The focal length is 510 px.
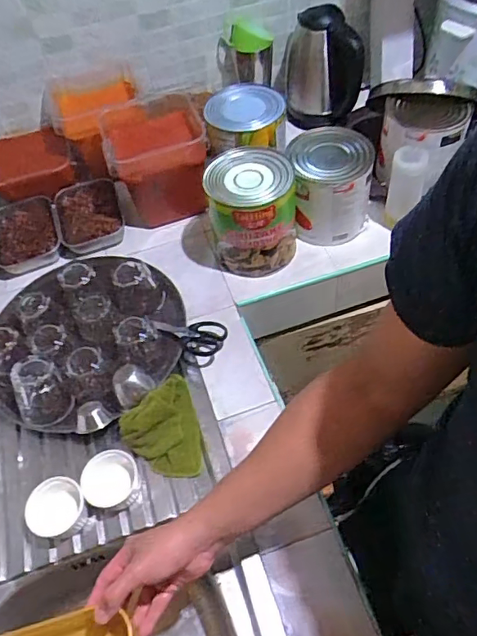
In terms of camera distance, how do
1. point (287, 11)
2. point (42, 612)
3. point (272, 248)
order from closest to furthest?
point (42, 612) → point (272, 248) → point (287, 11)

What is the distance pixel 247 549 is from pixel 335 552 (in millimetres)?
115

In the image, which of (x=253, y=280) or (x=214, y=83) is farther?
(x=214, y=83)

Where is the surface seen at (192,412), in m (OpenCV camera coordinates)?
(-0.071, 0.146, 0.794)

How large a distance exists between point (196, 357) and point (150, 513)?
245 millimetres

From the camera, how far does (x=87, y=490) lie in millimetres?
703

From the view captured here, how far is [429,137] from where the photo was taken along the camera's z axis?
2.952ft

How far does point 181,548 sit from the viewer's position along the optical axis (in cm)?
55.8

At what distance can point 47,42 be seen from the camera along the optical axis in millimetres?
1016

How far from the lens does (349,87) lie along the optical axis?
113.2 cm

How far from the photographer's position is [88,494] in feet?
2.292

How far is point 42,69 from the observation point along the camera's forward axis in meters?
1.055

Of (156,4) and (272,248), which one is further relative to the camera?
(156,4)

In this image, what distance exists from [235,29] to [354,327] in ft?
2.223

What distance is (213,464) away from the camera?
76.2cm

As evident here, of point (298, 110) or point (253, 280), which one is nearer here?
point (253, 280)

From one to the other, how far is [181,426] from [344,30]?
2.808 ft

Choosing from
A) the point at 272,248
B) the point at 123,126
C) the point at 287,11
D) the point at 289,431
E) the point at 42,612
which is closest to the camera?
the point at 289,431

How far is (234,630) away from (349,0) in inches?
49.49

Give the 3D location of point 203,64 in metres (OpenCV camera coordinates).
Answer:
(-0.080, -0.580, 1.160)

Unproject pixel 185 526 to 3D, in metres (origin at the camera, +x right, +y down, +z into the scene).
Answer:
(-0.058, 0.229, 0.562)

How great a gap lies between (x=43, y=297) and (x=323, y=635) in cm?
64.8

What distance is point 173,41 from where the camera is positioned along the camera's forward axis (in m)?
1.105
